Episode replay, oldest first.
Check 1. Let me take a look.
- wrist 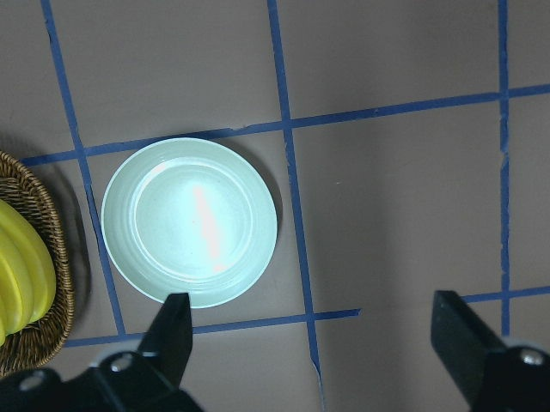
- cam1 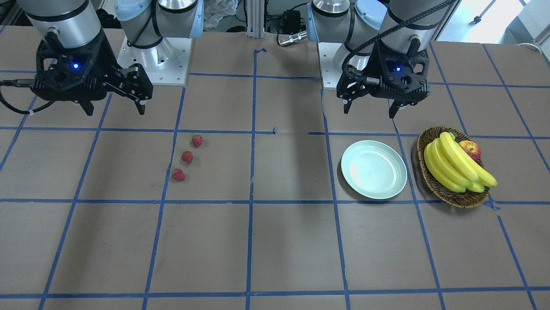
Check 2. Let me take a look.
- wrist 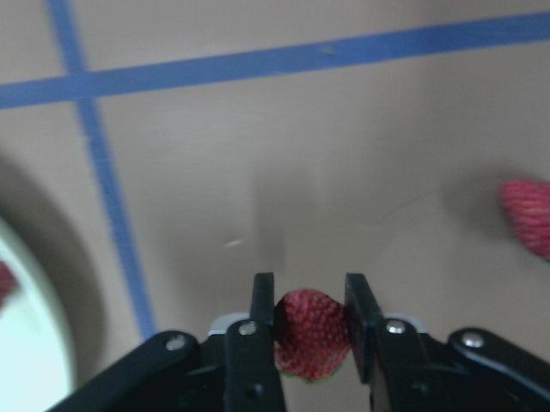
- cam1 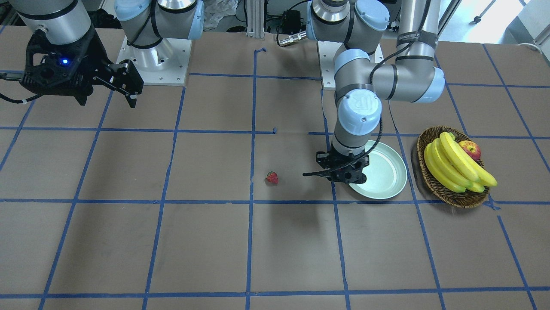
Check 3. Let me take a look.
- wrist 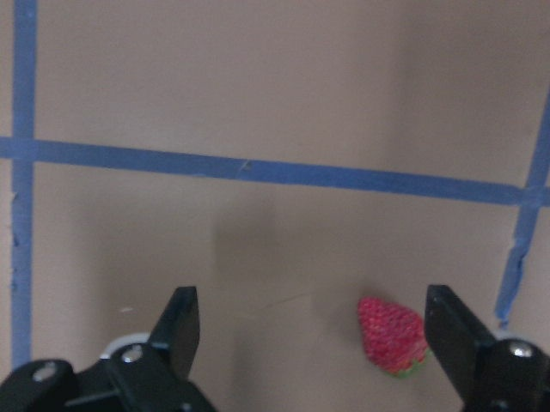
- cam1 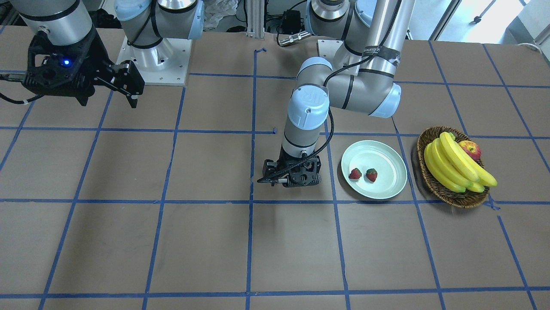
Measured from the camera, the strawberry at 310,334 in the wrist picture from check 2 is 14 centimetres away.
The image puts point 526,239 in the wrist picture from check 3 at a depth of 20 centimetres.
